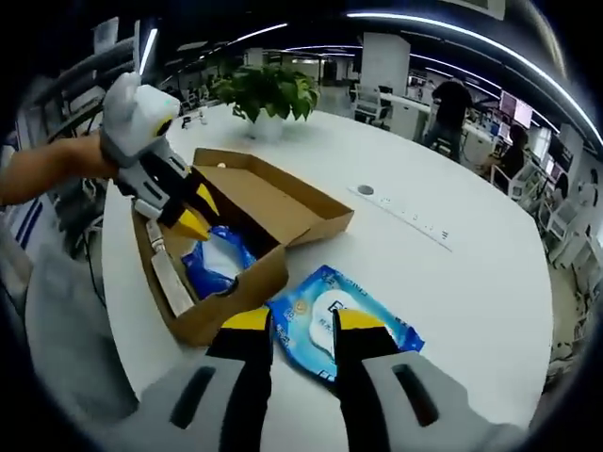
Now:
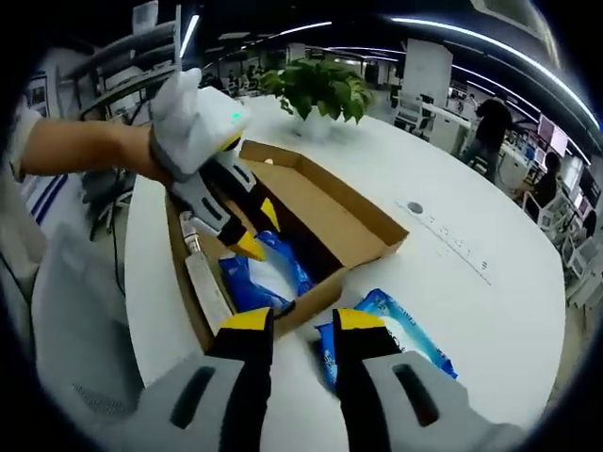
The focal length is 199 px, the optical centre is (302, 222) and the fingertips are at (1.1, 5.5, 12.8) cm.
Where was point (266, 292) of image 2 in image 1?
[219, 277]
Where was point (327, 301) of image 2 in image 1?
[270, 278]
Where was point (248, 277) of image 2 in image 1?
[202, 265]
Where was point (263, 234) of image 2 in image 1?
[216, 229]
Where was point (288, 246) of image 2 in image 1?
[238, 237]
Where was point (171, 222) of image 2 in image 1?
[138, 230]
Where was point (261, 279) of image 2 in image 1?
[215, 267]
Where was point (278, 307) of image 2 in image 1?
[228, 287]
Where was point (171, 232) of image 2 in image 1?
[138, 238]
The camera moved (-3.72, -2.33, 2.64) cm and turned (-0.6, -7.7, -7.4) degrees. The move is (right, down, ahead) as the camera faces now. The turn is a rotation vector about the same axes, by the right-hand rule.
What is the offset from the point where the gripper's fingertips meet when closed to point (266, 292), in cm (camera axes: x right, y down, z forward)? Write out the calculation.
Same point in image 1: (219, 277)
Lens distortion: small
Without the rotation = (219, 277) rotated by (0.6, 7.7, 7.4) degrees = (243, 263)
Shift in y = 263 - 292 = -29 px
Pixels from centre = 263 - 222 = 41 px
Depth = (focal length × move down - pixels from centre × move ahead) / shift = (199 × (-2.33) - 41 × 2.64) / (-29) = (-463.67 - 108.24) / (-29) = -571.91 / (-29) = 19.7 cm
Right of the camera ≈ -3.8 cm
Down from the camera ≈ 7.3 cm
Offset = (right, down, depth) - fingertips = (-3.8, 7.3, 19.7) - (1.1, 5.5, 12.8) = (-4.9, 1.8, 6.9) cm
Between the fingers? no
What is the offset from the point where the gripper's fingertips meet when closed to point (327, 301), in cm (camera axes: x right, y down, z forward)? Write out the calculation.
Same point in image 1: (270, 278)
Lens distortion: too large to triangulate
Estimated depth ≈ 21.4 cm
Right of the camera ≈ 2.9 cm
Down from the camera ≈ 9.1 cm
Offset = (right, down, depth) - fingertips = (2.9, 9.1, 21.4) - (1.1, 5.5, 12.8) = (1.8, 3.6, 8.6) cm
Between the fingers? no
